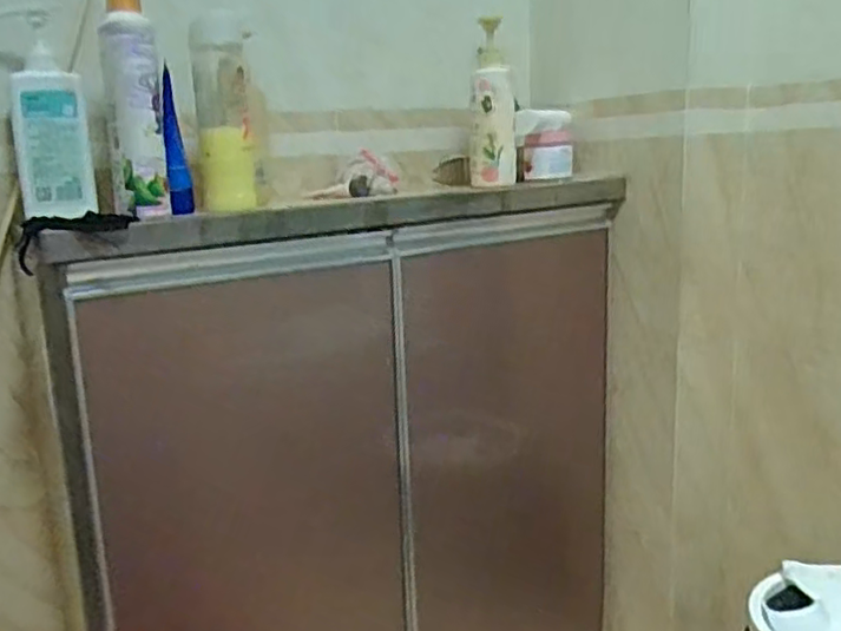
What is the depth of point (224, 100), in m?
0.823
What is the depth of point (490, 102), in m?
1.004
